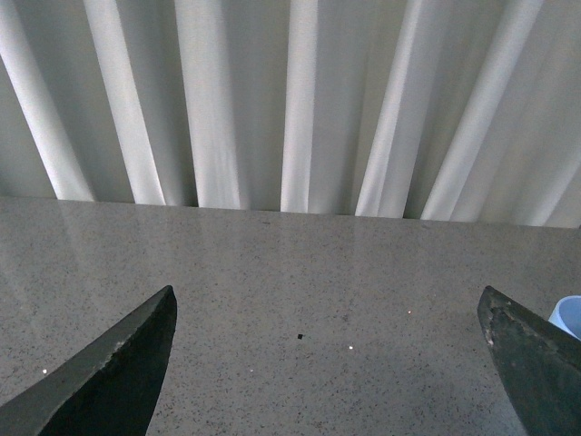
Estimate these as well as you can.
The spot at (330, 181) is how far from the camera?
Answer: 64.0 centimeters
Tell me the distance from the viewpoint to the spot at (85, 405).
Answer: 6.2 centimeters
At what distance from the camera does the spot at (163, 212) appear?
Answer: 66.2 centimeters
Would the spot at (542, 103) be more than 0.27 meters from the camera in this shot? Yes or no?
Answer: yes
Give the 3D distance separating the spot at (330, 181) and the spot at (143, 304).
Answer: 57.0 centimeters
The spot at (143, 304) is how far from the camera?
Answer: 8.8 centimeters
